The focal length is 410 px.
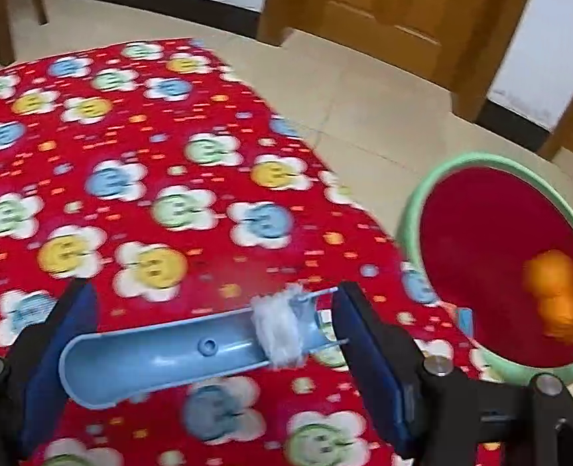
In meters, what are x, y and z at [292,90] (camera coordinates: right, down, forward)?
(0.029, -0.505, 1.402)

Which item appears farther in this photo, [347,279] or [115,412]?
[347,279]

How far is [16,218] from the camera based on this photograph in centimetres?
20.8

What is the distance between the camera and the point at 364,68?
5.327ft

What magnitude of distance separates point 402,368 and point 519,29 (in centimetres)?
161.1

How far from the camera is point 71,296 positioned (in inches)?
3.89

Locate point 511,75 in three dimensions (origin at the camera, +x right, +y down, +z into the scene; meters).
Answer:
(0.919, -0.574, 1.355)

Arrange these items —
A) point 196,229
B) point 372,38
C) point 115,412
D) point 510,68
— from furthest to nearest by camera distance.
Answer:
point 372,38
point 510,68
point 196,229
point 115,412

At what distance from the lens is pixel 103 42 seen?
1.38m

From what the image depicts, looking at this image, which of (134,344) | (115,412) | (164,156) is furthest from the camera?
(164,156)

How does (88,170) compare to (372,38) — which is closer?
(88,170)

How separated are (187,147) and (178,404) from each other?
179 millimetres

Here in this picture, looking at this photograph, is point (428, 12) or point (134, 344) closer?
point (134, 344)

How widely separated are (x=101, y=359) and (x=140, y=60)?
13.13 inches

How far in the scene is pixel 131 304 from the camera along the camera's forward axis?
198 mm

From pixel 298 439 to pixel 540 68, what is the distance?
1658 millimetres

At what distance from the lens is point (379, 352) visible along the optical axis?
0.296 feet

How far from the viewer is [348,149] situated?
4.115 ft

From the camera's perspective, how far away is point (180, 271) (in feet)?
0.71

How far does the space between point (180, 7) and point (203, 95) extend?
156.0cm

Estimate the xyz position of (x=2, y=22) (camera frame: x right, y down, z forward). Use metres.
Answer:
(-0.989, -0.727, 1.040)

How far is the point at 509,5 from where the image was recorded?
116.4 cm

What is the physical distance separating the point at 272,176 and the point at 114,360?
20.2 centimetres
